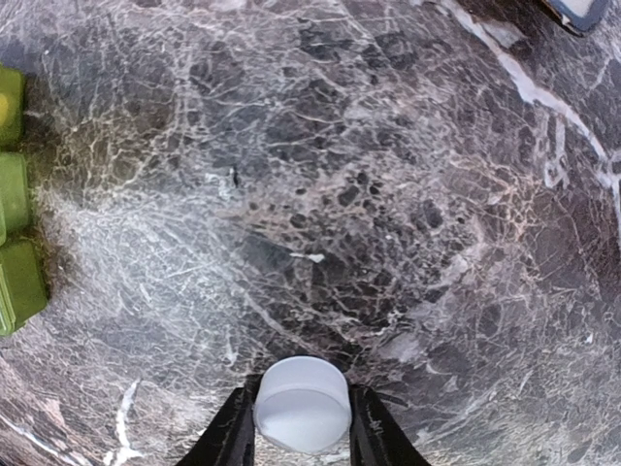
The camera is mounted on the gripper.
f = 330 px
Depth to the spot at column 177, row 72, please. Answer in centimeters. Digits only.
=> 7.7
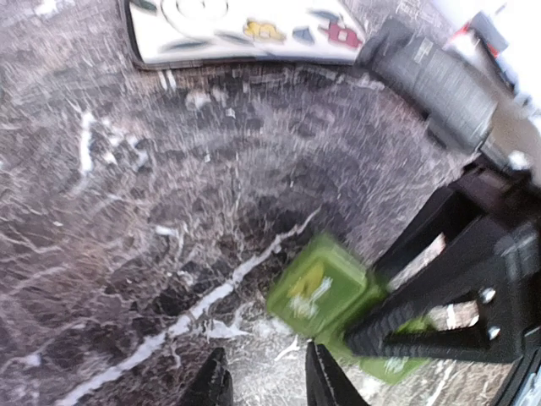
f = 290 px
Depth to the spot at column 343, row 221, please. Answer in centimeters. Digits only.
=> 17.3
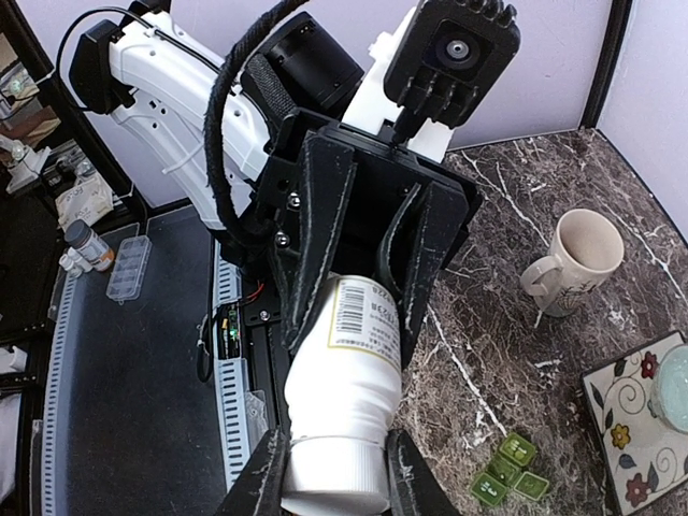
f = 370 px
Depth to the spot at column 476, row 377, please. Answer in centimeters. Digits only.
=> 43.1
